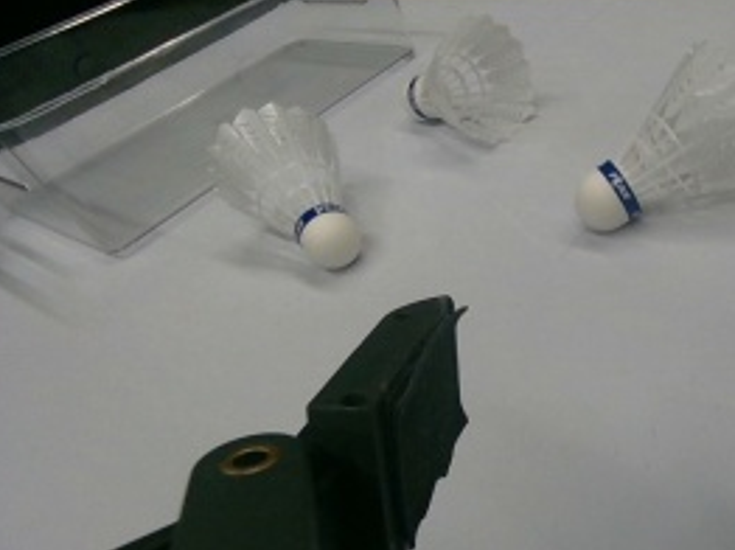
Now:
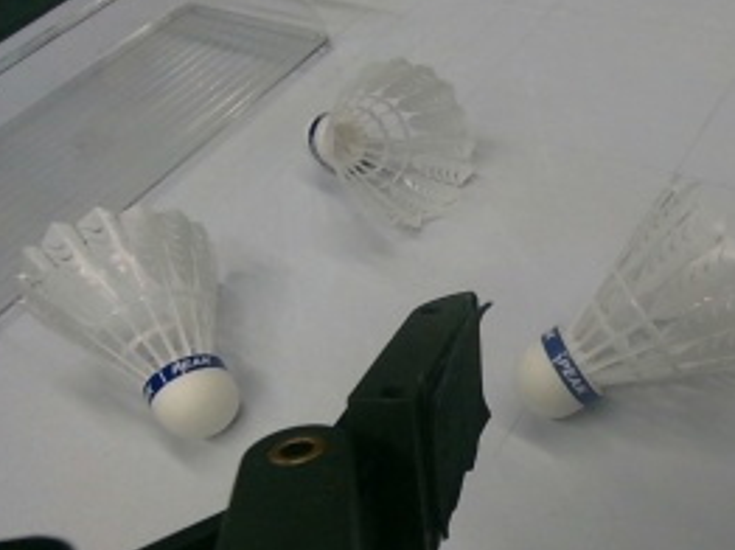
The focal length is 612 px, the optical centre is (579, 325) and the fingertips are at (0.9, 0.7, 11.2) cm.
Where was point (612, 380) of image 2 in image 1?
[655, 200]
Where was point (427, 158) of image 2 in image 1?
[498, 105]
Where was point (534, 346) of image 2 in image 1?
[593, 173]
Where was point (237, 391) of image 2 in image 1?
[357, 236]
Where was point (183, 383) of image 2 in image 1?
[321, 221]
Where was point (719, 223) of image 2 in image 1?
out of view
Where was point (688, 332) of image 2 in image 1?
[716, 158]
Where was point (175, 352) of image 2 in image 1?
[313, 200]
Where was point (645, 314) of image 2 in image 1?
[682, 145]
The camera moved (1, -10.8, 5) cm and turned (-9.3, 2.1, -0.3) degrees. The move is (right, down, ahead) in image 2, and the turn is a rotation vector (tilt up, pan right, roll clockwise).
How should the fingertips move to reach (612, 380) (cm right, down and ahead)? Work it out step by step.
In image 1: (655, 200)
Lens distortion: small
Without the rotation = (655, 200) rotated by (9.3, -2.1, 0.3) degrees = (636, 93)
Shift in y = 93 - 380 = -287 px
Pixels from centre = 93 - 325 = -232 px
Depth = (focal length * move down - pixels from centre * move ahead) / shift = (612 * (-10.8) - (-232) * 5) / (-287) = (-6609.6 - (-1160)) / (-287) = -5449.6 / (-287) = 19.0 cm
Right of the camera = (x - centre x) * depth / focal length = (612 - 579) * 19.0 / 612 = 1.0 cm
Down from the camera = (y - centre y) * depth / focal length = (380 - 325) * 19.0 / 612 = 1.7 cm
From the fingertips = (right, down, depth) - fingertips = (1.0, 1.7, 19.0) - (0.9, 0.7, 11.2) = (0.1, 1.0, 7.8) cm
Would closing now pinch that exact spot? no
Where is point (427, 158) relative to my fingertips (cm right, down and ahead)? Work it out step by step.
In image 1: (498, 105)
Lens distortion: small
Without the rotation = (498, 105) rotated by (9.3, -2.1, 0.3) degrees = (469, -18)
Shift in y = -18 - 158 = -176 px
Pixels from centre = -18 - 325 = -343 px
Depth = (focal length * move down - pixels from centre * move ahead) / shift = (612 * (-10.8) - (-343) * 5) / (-176) = (-6609.6 - (-1715)) / (-176) = -4894.6 / (-176) = 27.8 cm
Right of the camera = (x - centre x) * depth / focal length = (427 - 579) * 27.8 / 612 = -6.9 cm
Down from the camera = (y - centre y) * depth / focal length = (158 - 325) * 27.8 / 612 = -7.6 cm
From the fingertips = (right, down, depth) - fingertips = (-6.9, -7.6, 27.8) - (0.9, 0.7, 11.2) = (-7.8, -8.3, 16.6) cm
Would closing now pinch that exact spot? no
